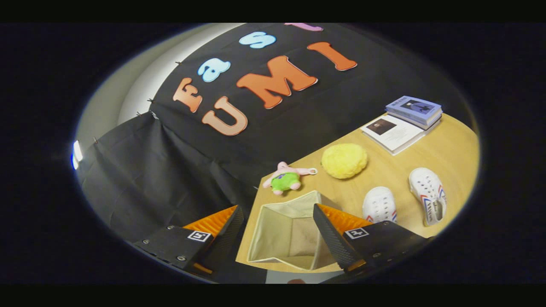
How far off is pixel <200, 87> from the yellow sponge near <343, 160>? 88.9 centimeters
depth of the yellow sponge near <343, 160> 41.0 centimeters
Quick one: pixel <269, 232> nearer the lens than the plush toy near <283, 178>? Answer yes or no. yes
